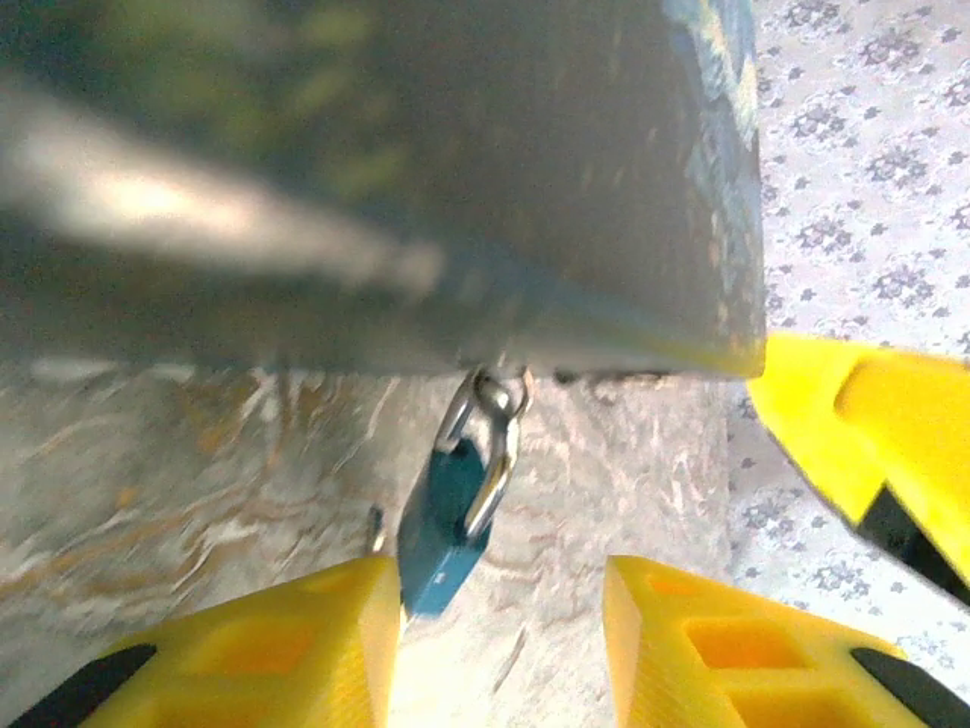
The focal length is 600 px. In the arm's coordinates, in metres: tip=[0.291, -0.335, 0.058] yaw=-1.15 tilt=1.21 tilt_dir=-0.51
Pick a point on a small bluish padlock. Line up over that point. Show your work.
Small bluish padlock: pixel (446, 522)
Spot straight below the gripper: (449, 579)
Error right in the picture ≈ -0.002 m
Error up in the picture ≈ 0.010 m
Picture right, in the arm's axes = (cos(yaw), sin(yaw)) = (cos(-1.15), sin(-1.15)) = (0.408, -0.913)
Picture up, in the arm's axes = (-sin(yaw), cos(yaw)) = (0.913, 0.408)
Move = error right × picture right + error up × picture up = -0.002 × (0.408, -0.913) + 0.010 × (0.913, 0.408) = (0.008, 0.006) m
New position = tip + move = (0.291, -0.335) + (0.008, 0.006) = (0.299, -0.329) m
Length of the move = √(0.008² + 0.006²) = 0.010 m
Lined up before moving (within 0.02 m)? 0.010 < 0.02, so yes
